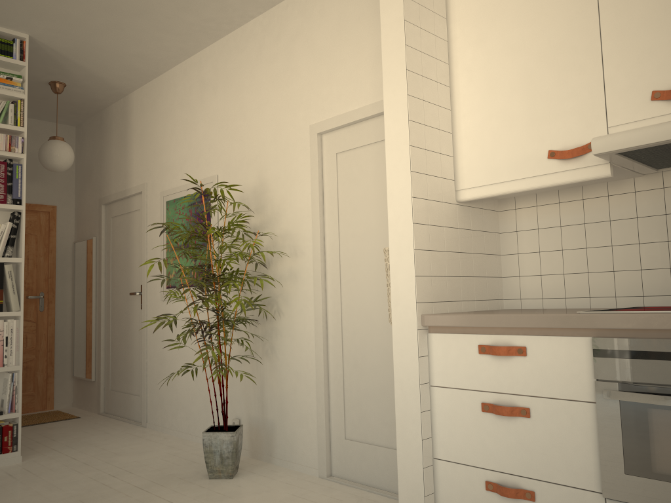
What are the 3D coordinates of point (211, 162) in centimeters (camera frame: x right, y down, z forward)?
(-90, -61, 422)

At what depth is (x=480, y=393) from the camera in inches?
76.6

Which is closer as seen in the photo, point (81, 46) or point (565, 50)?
point (565, 50)

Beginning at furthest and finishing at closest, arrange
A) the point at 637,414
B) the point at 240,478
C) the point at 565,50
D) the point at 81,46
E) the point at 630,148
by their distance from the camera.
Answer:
the point at 81,46 > the point at 240,478 > the point at 565,50 > the point at 630,148 > the point at 637,414

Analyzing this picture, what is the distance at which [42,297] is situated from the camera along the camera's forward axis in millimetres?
5726

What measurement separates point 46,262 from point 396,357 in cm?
484

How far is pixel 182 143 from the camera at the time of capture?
453 centimetres

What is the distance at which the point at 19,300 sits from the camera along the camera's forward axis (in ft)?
12.8

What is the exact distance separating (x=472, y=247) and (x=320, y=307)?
1193mm

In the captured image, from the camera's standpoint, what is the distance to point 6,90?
3918mm

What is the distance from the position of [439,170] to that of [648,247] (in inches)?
31.7

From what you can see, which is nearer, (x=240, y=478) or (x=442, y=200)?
(x=442, y=200)

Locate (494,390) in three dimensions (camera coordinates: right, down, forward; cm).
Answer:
(52, 47, 191)

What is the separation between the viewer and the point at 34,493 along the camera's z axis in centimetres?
314

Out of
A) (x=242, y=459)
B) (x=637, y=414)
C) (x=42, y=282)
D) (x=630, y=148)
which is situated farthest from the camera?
(x=42, y=282)

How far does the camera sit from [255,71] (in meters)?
3.88

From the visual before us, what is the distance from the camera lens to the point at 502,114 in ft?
7.15

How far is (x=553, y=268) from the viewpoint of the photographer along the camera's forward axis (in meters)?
2.36

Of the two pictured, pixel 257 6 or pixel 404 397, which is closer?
pixel 404 397

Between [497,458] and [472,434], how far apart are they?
0.11 m

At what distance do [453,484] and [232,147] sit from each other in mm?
2773

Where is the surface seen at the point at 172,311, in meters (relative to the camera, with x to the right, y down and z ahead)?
(-1.27, 0.50, 4.53)

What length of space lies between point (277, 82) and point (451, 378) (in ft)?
7.83
